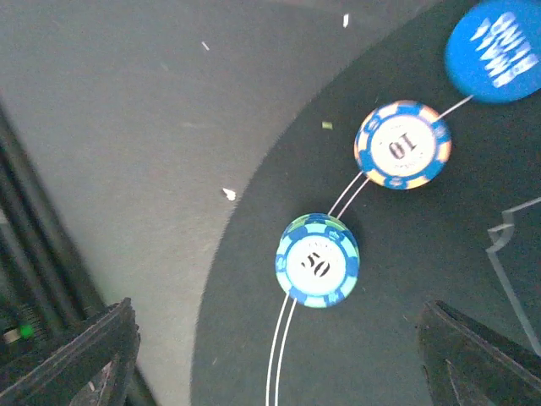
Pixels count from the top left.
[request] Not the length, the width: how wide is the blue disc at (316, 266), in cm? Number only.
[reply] 4.0
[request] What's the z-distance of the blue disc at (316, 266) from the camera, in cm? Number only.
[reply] 15.8
